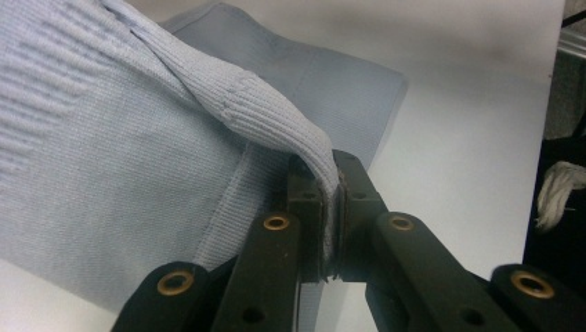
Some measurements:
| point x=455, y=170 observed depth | 17 centimeters |
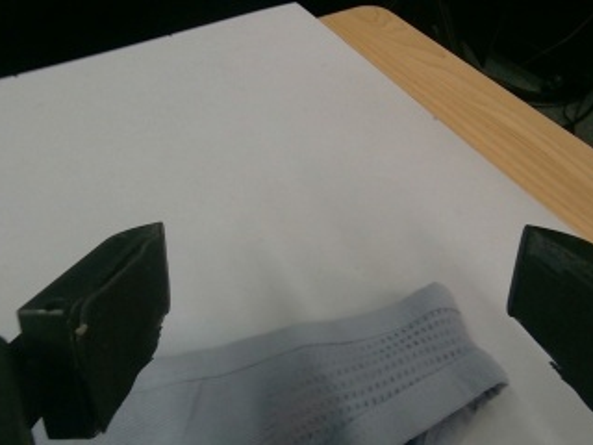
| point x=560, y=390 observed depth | 17 centimeters |
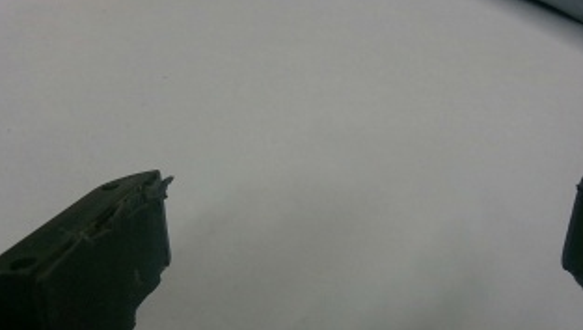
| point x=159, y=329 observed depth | 14 centimeters |
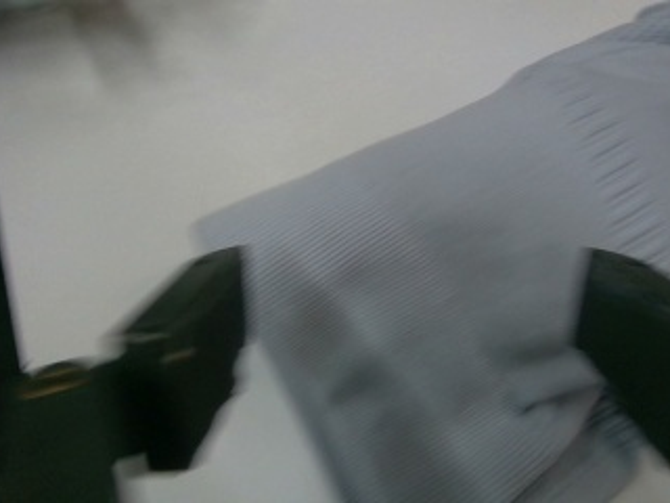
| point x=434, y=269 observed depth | 17 centimeters |
